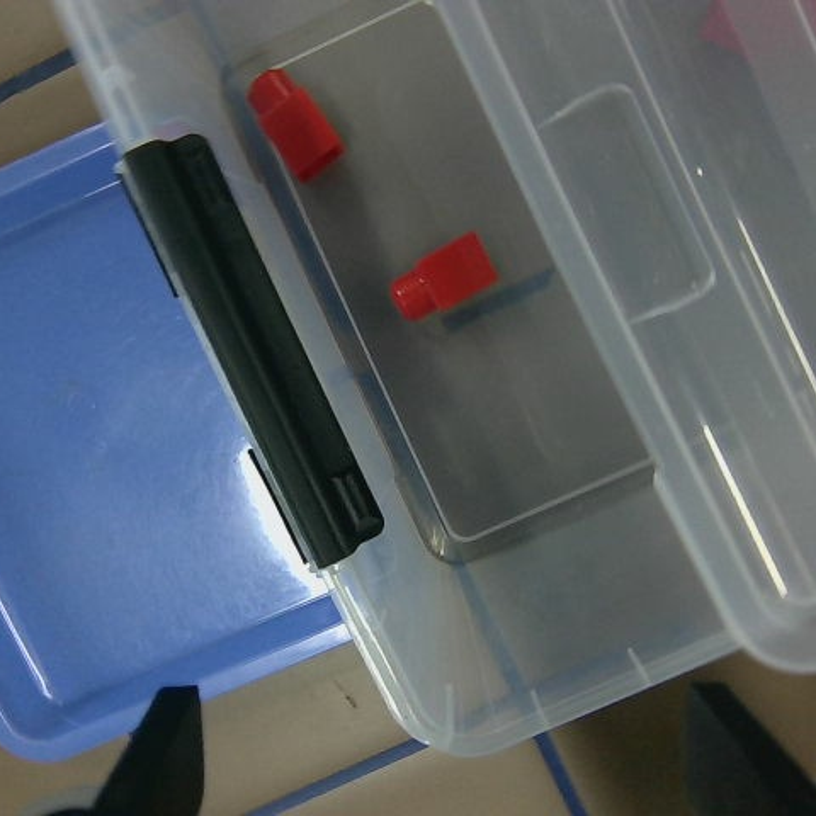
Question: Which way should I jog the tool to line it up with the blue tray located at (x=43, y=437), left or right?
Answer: left

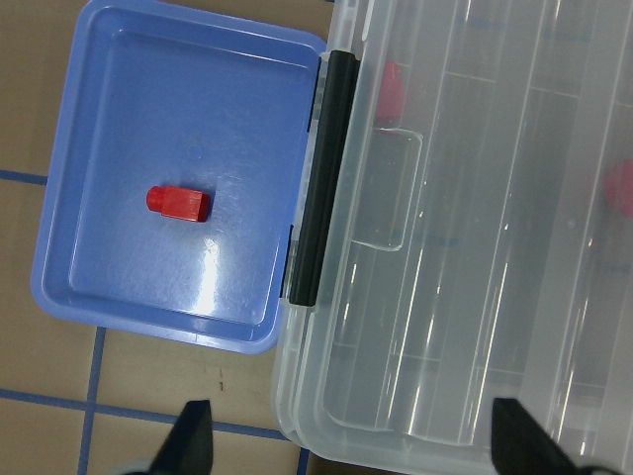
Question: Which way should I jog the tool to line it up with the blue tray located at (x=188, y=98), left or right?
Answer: left

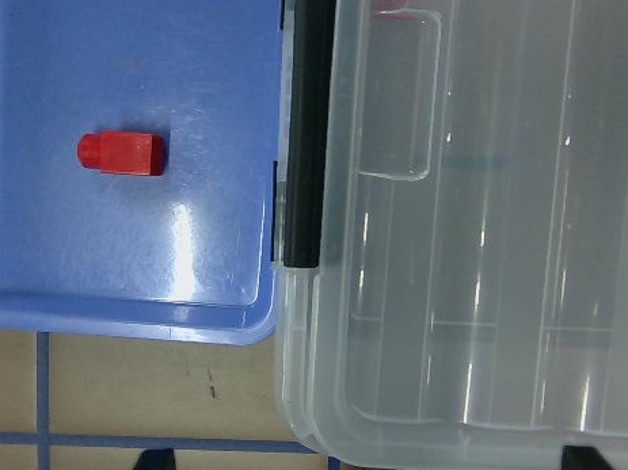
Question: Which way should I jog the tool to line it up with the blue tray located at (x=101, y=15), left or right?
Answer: left

